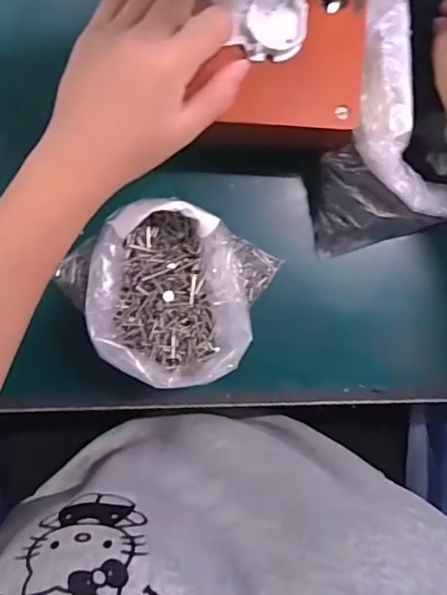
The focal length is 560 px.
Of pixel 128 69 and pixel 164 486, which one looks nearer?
pixel 128 69

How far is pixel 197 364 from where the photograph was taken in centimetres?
35.9

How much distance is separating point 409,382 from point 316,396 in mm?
65

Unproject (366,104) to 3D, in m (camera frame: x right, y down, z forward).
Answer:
(0.085, -0.117, 0.350)

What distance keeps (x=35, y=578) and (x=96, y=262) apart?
17.1cm

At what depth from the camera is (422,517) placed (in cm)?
28.9

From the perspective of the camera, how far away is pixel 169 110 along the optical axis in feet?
0.963

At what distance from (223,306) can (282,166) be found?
11.2cm

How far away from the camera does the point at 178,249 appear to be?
14.13 inches

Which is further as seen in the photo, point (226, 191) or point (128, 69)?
point (226, 191)

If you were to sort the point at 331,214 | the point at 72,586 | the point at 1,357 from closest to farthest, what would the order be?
1. the point at 72,586
2. the point at 1,357
3. the point at 331,214

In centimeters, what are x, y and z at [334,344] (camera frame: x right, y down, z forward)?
(7.9, 3.4, 41.9)

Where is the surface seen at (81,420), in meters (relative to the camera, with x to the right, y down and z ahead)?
(-0.156, 0.134, 0.607)

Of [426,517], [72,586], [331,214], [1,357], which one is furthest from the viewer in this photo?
[331,214]

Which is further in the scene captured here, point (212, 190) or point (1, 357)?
point (212, 190)

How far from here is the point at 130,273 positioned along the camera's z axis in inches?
13.74

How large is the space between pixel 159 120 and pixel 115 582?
0.228m

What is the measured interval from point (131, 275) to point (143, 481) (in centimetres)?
13.2

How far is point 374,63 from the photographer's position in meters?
0.349

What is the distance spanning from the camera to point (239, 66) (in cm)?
31.5

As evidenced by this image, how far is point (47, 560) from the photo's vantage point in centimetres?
26.8

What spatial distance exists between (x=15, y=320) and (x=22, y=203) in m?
0.070

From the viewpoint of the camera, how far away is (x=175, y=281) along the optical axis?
35.8 cm
